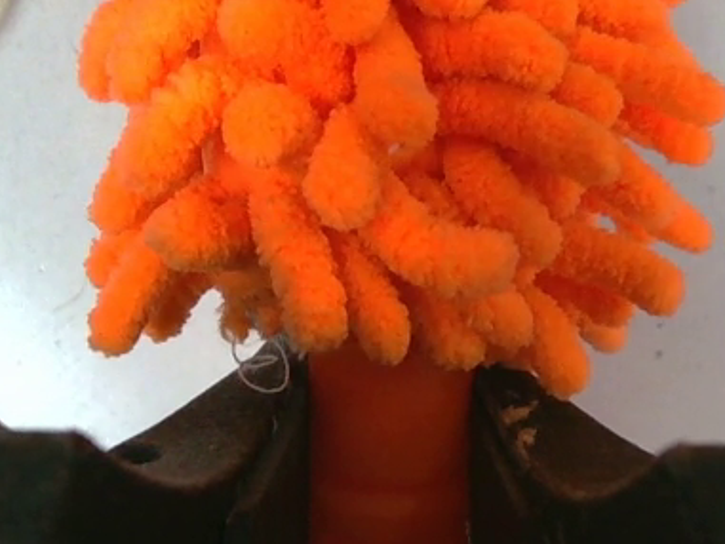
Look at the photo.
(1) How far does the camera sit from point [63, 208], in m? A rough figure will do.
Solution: Around 0.29m.
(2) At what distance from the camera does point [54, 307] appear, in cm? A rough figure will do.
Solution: Roughly 30cm from the viewpoint.
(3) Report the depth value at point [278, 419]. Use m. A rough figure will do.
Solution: Close to 0.09m.
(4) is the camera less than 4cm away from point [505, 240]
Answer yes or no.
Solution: No
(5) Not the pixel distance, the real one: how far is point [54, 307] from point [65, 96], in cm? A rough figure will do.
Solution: Around 8cm, point to point.
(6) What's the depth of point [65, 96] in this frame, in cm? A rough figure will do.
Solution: 29cm, roughly.
